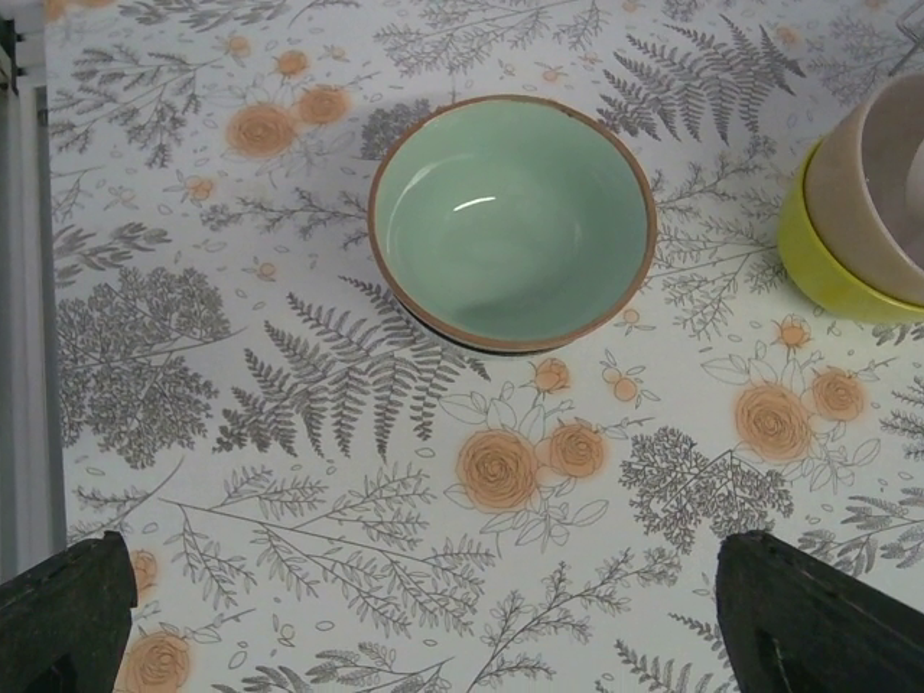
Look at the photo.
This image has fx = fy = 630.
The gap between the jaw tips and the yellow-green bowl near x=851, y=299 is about thirty-one centimetres.
